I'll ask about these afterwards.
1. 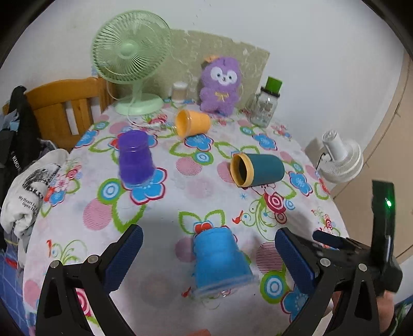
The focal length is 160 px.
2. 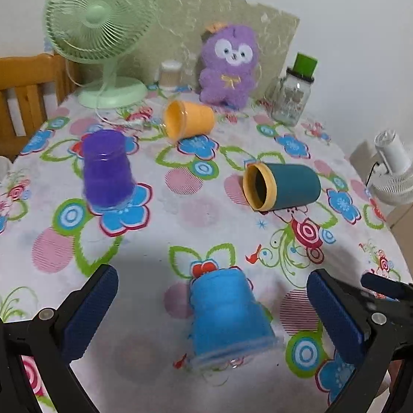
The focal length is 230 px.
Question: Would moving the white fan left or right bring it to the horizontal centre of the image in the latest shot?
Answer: left

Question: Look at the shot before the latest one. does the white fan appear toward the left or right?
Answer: right

